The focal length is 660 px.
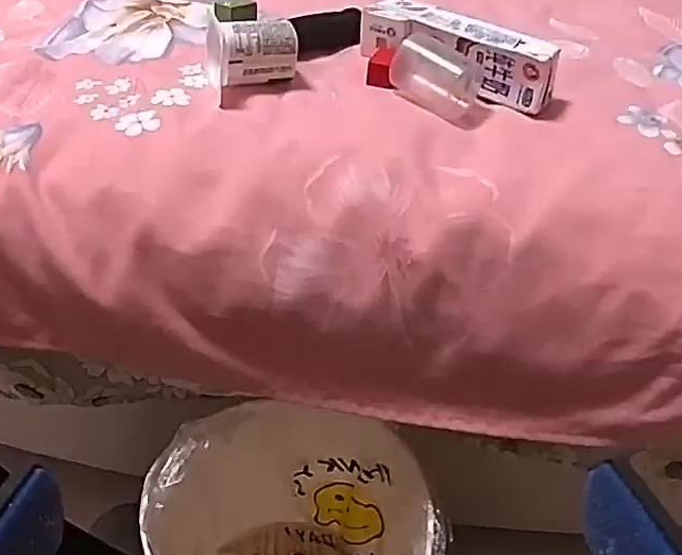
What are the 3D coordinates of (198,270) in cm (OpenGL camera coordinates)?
(-9.0, 0.5, -40.6)

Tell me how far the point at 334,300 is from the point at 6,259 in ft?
0.754

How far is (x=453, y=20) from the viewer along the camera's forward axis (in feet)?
1.604

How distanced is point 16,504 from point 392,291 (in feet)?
1.038

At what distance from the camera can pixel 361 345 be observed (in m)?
0.416

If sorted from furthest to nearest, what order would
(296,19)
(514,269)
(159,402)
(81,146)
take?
(159,402) → (296,19) → (81,146) → (514,269)

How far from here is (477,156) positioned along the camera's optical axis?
426 mm

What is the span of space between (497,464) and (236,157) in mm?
430

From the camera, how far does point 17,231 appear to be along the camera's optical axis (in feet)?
1.335

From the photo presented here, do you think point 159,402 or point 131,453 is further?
point 131,453

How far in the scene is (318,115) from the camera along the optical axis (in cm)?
44.9

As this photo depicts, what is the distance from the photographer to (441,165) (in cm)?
41.9

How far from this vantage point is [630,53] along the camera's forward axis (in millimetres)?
562

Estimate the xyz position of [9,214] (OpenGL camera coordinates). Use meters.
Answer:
(-0.228, 0.045, -0.406)

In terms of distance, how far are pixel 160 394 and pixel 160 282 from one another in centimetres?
19.7

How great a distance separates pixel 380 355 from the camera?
1.379 ft

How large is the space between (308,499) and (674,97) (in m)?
0.539

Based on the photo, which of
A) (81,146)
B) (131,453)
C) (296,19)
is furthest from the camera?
(131,453)

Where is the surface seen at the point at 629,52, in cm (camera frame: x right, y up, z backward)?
(28.2, 22.0, -56.7)

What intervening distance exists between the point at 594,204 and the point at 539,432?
0.160 meters

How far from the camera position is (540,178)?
40.8cm

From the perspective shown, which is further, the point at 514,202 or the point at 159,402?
the point at 159,402
